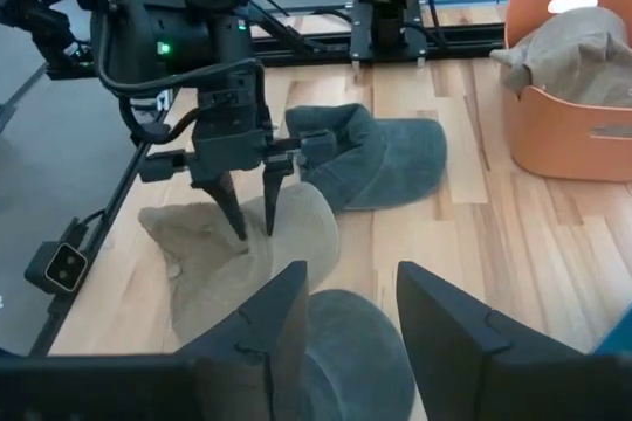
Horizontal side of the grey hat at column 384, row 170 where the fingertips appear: left
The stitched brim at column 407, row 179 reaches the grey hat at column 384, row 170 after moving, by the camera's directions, 3cm left, 1cm up and 1cm back.
